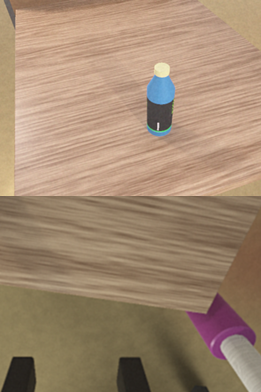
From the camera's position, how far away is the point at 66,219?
0.389 meters

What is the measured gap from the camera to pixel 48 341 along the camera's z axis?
1489 mm

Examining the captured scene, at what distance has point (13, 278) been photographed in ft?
1.374

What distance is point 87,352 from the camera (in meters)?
1.582

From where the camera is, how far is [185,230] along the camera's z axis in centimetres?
43.5

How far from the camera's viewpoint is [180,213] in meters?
0.419

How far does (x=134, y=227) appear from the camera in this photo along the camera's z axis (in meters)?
0.416
